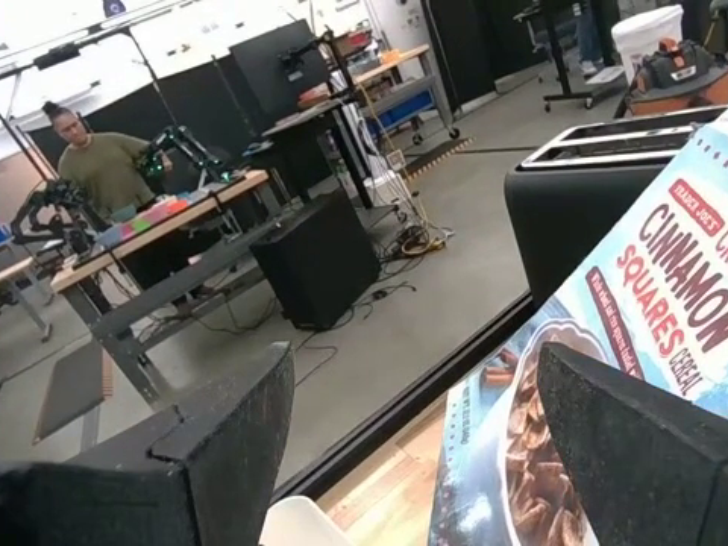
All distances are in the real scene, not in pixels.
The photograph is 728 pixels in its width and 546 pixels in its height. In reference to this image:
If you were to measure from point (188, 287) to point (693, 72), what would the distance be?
2.72 meters

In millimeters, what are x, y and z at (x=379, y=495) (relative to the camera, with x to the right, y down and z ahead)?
(14, 190, 418)

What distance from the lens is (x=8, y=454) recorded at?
2.79m

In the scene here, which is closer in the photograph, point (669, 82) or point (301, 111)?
point (669, 82)

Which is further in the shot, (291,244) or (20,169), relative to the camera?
(20,169)

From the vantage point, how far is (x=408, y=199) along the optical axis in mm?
3386

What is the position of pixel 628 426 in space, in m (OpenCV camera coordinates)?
(0.040, 0.023, 0.073)

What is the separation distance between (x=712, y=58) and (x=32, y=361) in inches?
201.26

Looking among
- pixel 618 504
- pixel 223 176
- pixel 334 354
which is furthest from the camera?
pixel 223 176

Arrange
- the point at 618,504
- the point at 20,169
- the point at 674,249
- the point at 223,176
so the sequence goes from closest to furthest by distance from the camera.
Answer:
1. the point at 618,504
2. the point at 674,249
3. the point at 223,176
4. the point at 20,169

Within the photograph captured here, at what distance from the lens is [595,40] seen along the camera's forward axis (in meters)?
3.87

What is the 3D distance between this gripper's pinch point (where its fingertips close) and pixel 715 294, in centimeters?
18.6

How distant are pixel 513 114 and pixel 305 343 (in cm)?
326.9

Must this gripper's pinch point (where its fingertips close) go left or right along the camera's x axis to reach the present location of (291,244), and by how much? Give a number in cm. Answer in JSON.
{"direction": "left", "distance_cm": 35.8}

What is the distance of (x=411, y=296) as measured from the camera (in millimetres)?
2493

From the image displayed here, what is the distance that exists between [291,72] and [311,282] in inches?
53.83

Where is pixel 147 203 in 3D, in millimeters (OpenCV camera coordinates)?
(-1268, -404, 2901)

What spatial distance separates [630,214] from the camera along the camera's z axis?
312 mm

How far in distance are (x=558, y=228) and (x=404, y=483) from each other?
0.26m

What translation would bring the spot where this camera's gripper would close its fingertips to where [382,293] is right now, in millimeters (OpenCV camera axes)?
(91, 91, 2548)

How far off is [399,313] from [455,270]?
1.285 feet

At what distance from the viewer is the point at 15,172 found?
392.9 centimetres

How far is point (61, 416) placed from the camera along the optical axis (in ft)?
9.65

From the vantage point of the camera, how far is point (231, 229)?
2904 millimetres

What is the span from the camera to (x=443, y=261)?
2.69 meters

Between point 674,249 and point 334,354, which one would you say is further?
point 334,354

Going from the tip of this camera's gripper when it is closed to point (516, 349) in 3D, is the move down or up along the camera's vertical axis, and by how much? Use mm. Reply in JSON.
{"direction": "down", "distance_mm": 36}
